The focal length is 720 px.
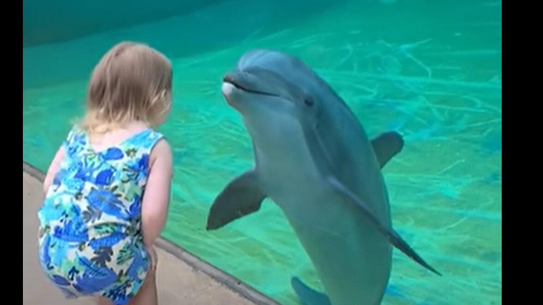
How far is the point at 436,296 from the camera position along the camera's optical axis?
3.32 meters

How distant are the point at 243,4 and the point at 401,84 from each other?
3.96m

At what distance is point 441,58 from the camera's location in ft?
21.1

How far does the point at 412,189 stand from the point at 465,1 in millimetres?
4741

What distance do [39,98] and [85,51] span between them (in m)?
1.43

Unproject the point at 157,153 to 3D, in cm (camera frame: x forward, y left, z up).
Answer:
(240, 38, 0)

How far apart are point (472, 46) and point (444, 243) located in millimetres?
3409

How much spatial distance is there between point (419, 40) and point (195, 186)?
11.0ft

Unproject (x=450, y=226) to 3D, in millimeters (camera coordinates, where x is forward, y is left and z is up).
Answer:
(3924, -969, -402)

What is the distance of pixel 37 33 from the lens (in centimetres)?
806

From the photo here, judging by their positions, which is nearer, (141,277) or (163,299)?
(141,277)

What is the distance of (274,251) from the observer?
358cm

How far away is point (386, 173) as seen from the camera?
356cm

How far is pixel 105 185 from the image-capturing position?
2341 millimetres

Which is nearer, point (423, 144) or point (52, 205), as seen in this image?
point (52, 205)

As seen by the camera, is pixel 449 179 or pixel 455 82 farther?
pixel 455 82

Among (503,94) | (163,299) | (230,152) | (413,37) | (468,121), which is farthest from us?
(413,37)

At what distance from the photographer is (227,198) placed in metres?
2.93

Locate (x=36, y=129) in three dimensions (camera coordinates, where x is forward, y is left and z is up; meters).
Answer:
(5.67, 1.85, 0.18)

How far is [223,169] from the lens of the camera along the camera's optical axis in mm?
4399

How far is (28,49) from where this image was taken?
7.95 metres

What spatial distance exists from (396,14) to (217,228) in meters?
5.51

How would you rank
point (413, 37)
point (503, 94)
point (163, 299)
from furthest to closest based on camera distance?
1. point (413, 37)
2. point (163, 299)
3. point (503, 94)
